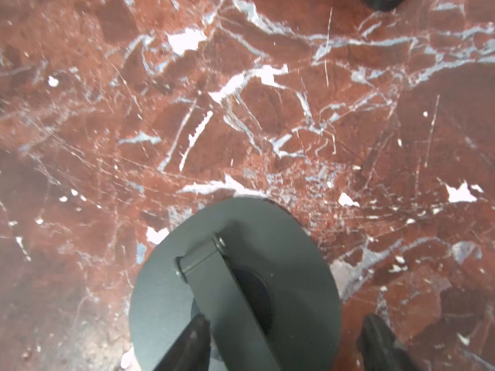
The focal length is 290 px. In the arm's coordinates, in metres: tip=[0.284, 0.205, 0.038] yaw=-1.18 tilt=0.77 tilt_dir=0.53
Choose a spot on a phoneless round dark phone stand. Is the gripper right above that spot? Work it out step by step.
Phoneless round dark phone stand: pixel (171, 281)
Spot straight below the gripper: (285, 314)
Error right in the image ≈ -0.048 m
Error up in the image ≈ 0.011 m
Image right, in the arm's axes = (cos(yaw), sin(yaw)) = (cos(-1.18), sin(-1.18)) = (0.381, -0.925)
Image up, in the arm's axes = (-sin(yaw), cos(yaw)) = (0.925, 0.381)
Move = error right · image right + error up · image up = -0.048 · (0.381, -0.925) + 0.011 · (0.925, 0.381) = (-0.008, 0.049) m
Goal = tip + move = (0.284, 0.205) + (-0.008, 0.049) = (0.276, 0.254) m
Distance to move = √((-0.008)² + 0.049²) = 0.050 m
Lined up (within 0.02 m)? 0.050 ≥ 0.02, so no
